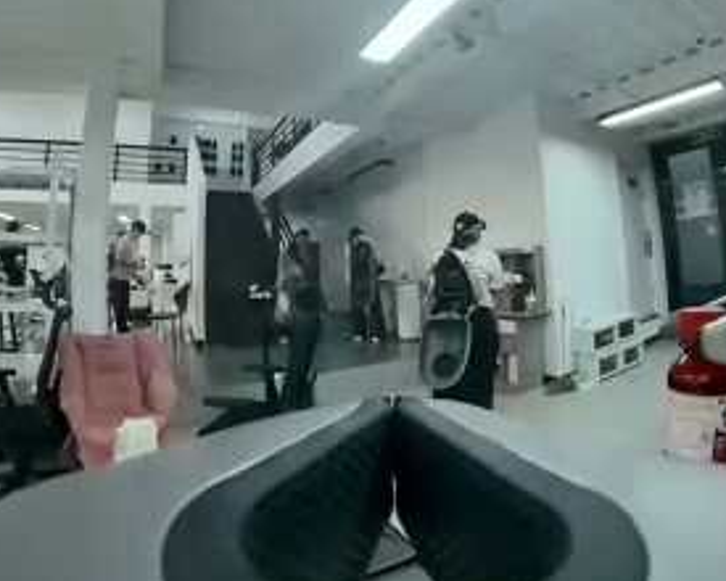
Seen from the camera, of the spot at [341, 212] and the spot at [236, 328] the further one is the spot at [341, 212].
Measured from the camera, the spot at [545, 415] is 10 feet away.
The z-distance from the camera to the spot at [518, 122] is 12 feet.
Comparing how far the spot at [146, 88] and the spot at [518, 236] are from the camera, the nearer is the spot at [146, 88].
